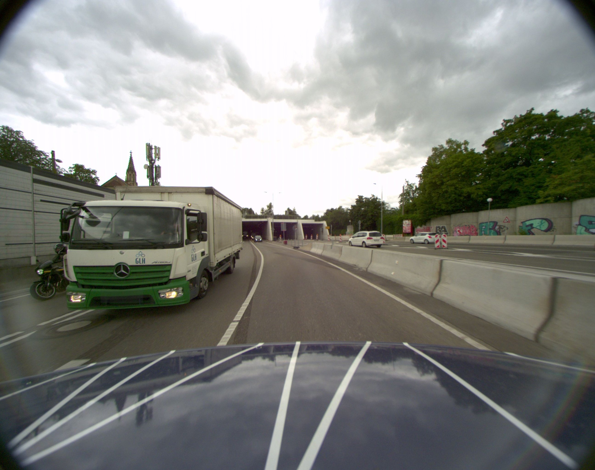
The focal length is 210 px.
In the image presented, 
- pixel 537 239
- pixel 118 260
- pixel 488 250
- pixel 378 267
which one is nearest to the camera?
pixel 118 260

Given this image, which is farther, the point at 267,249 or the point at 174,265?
the point at 267,249

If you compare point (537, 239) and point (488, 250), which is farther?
point (537, 239)

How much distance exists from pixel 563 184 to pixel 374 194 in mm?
31905

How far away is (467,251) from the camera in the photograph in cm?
1548

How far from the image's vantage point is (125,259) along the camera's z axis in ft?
13.5

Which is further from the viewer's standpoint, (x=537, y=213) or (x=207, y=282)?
(x=537, y=213)

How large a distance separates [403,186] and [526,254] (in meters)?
59.1

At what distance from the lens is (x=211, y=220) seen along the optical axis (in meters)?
5.89

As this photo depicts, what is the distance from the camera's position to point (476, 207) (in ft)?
114

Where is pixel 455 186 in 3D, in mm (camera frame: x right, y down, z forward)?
(26241, -8537, 34995)

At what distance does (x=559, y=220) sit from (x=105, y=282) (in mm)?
33853

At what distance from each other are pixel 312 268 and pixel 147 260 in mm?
7386

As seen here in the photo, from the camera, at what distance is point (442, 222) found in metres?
35.5

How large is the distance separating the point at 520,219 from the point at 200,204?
32818 mm

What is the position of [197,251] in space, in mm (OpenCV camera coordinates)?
(-2497, 351, 5132)

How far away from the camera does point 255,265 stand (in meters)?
12.1

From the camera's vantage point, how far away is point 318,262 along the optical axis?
12456mm

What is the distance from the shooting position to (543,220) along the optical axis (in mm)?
21361

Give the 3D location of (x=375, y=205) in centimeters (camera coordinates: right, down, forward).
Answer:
(1968, -822, 5342)

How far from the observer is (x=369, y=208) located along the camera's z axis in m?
50.8

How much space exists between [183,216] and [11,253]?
33.4 feet

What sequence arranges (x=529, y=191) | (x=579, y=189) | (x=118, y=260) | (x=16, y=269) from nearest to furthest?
1. (x=118, y=260)
2. (x=16, y=269)
3. (x=579, y=189)
4. (x=529, y=191)
